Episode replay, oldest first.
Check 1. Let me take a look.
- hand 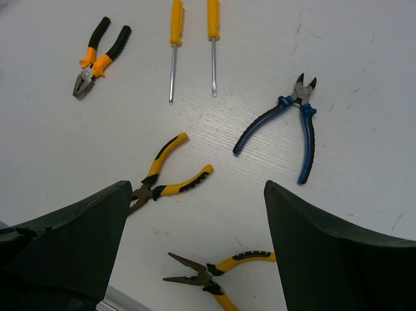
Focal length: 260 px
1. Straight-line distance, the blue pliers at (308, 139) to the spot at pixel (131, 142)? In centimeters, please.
25.9
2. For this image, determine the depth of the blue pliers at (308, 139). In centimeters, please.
34.5
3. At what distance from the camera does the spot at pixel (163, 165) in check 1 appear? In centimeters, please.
38.1
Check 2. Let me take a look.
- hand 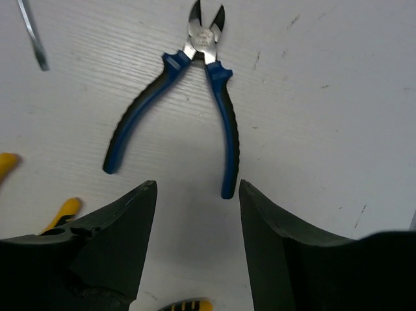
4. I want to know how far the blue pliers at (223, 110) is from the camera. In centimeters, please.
19.7
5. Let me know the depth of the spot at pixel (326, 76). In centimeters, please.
21.3
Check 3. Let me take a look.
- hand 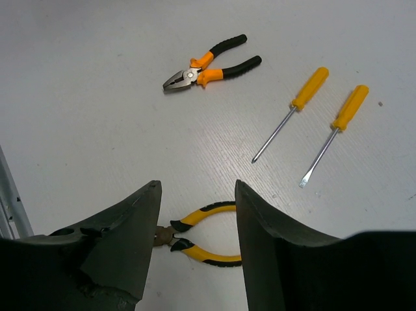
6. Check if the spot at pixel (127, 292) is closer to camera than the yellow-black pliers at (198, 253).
yes
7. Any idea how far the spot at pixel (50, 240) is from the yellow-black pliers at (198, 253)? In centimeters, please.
24.7
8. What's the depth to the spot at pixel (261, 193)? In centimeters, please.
31.8
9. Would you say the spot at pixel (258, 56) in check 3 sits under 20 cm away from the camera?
no
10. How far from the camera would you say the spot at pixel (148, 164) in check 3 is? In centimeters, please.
33.2
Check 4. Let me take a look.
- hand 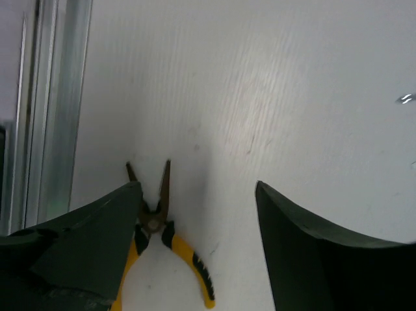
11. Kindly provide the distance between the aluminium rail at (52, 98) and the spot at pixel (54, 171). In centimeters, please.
6.5
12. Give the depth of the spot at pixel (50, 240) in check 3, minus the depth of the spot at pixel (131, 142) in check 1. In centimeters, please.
-32.8
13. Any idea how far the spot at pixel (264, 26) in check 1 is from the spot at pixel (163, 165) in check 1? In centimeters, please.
26.2
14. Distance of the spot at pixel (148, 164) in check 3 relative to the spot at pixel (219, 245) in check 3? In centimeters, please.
13.7
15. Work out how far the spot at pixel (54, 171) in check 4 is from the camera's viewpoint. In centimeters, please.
22.7
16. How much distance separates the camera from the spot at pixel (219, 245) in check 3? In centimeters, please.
30.5
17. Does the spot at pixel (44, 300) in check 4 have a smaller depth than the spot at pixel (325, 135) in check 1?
yes
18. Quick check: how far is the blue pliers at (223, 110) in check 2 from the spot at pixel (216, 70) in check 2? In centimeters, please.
3.0
